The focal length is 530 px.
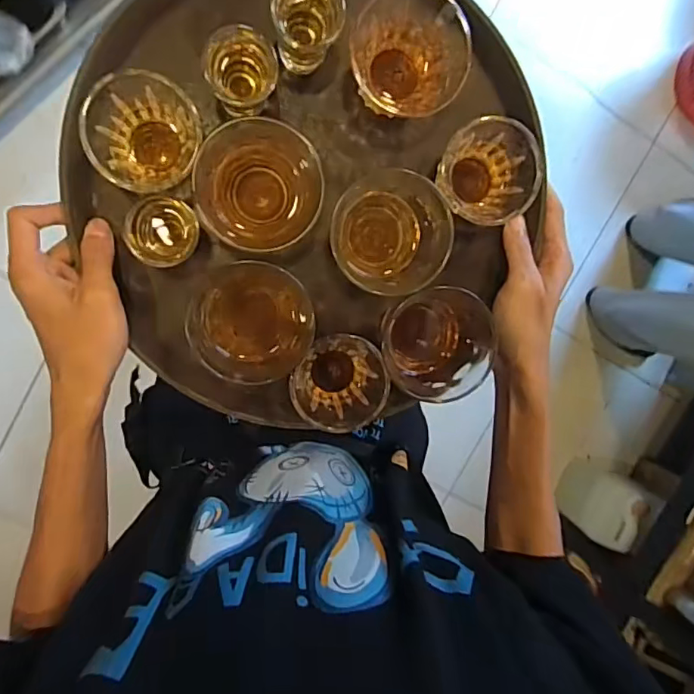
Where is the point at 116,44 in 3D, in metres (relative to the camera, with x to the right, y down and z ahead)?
(-0.155, -0.203, 0.359)

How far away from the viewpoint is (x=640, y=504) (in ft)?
4.723

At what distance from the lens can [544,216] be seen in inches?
16.17

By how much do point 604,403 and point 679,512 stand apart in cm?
45.5

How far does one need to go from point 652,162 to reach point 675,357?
571 mm

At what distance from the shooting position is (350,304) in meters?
0.428

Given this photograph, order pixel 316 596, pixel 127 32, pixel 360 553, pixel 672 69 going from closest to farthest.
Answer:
pixel 316 596 → pixel 360 553 → pixel 127 32 → pixel 672 69

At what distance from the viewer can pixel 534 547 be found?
1.465 ft

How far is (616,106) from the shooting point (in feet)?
4.886

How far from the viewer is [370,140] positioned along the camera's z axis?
0.404m

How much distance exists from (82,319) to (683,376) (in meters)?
1.741

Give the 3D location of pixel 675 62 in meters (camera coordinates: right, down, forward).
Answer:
(0.904, -0.784, 1.468)

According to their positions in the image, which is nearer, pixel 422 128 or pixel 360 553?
pixel 360 553

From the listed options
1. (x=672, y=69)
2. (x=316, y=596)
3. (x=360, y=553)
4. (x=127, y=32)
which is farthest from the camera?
(x=672, y=69)

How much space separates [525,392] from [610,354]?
139.6 cm

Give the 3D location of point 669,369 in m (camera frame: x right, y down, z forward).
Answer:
(0.987, 0.068, 1.632)

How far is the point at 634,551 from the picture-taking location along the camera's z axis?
4.620ft

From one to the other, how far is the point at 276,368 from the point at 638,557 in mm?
1397

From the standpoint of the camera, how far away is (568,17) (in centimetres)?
194.8

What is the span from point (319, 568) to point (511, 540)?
21.7 cm

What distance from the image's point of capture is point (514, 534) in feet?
1.488

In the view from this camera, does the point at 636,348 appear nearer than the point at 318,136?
No

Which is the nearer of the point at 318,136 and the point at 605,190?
the point at 318,136
